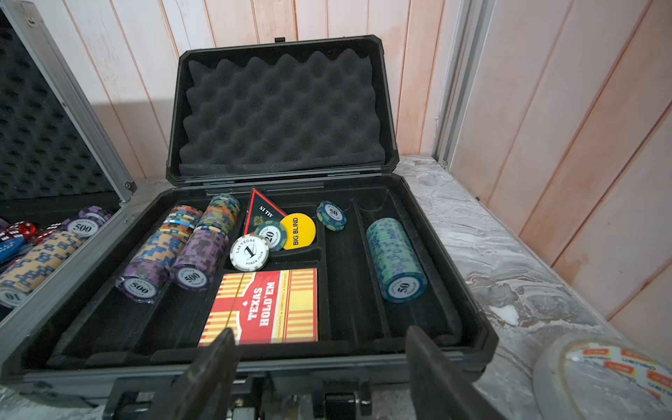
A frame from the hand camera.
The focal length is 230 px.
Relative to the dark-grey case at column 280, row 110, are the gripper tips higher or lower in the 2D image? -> lower
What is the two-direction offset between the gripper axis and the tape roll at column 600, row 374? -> right: 20.0 cm, down: 8.9 cm
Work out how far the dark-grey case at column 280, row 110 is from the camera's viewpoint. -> 37.6 cm
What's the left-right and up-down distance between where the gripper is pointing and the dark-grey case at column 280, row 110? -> left: 7.1 cm, up: 5.0 cm
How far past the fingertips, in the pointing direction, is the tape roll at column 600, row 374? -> 4.1 cm
